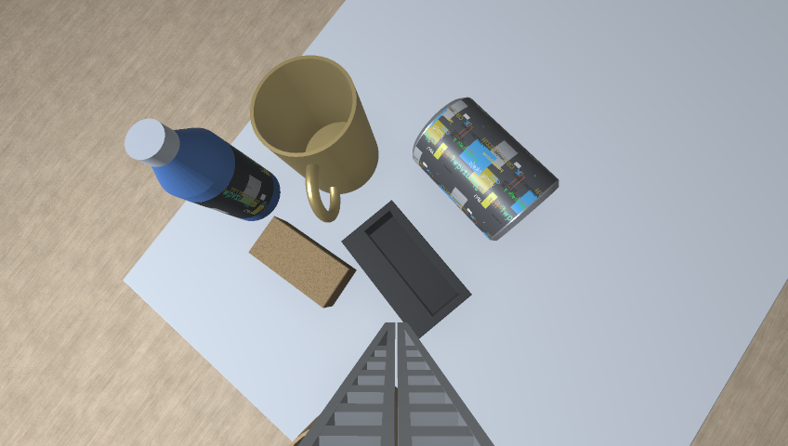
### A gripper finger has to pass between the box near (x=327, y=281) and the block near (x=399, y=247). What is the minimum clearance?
Around 0.013 m.

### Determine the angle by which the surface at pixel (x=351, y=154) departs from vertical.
Around 0°.

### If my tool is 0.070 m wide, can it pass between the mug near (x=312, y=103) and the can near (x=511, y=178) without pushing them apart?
No.

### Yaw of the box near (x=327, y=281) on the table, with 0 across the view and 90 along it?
Around 34°.

